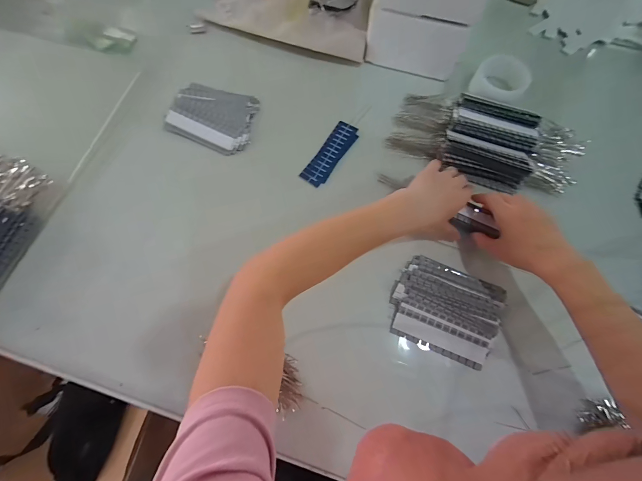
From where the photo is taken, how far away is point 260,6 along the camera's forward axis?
60.4 cm

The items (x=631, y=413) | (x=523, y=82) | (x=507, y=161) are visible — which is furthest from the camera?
(x=523, y=82)

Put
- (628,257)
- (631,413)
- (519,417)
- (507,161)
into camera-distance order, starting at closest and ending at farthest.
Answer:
(631,413)
(519,417)
(507,161)
(628,257)

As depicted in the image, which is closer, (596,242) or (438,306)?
(438,306)

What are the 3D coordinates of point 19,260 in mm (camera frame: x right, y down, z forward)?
(-438, 29, 429)

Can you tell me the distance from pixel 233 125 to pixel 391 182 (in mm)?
287

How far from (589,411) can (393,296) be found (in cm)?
28.2

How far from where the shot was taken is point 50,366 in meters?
0.386

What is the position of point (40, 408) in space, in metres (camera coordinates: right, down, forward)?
(-0.664, 0.397, 0.702)

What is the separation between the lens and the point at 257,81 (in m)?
0.583

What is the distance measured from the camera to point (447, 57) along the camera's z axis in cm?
52.0

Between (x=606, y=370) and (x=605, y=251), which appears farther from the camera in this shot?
(x=605, y=251)

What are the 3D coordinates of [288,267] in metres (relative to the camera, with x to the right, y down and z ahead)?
(-0.034, 0.028, 0.309)

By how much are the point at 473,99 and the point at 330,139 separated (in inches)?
9.86

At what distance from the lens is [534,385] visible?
0.391 metres

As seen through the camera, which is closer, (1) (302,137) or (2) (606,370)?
(2) (606,370)

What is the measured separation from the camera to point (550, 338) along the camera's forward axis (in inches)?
16.01

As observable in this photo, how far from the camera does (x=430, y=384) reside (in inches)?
16.69

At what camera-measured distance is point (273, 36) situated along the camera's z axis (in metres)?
0.579

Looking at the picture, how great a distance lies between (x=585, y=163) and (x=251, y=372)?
1.131m

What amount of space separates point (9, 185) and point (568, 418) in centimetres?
82.8

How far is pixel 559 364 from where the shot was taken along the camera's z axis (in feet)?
1.295

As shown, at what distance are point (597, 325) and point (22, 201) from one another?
76.7 cm
